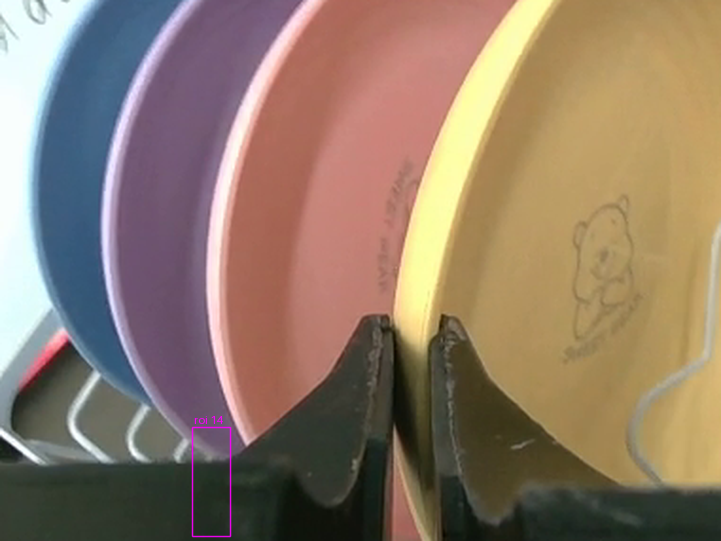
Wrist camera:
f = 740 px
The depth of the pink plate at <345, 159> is 19 cm.
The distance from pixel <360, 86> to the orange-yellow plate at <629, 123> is 7 cm.
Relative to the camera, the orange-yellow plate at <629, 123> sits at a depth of 18 cm.
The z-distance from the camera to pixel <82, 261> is 22 cm.
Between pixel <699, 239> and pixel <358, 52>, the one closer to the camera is pixel <358, 52>.
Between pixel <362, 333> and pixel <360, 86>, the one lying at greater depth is pixel <360, 86>.
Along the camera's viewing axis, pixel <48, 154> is 21 cm out.
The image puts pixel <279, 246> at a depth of 18 cm.
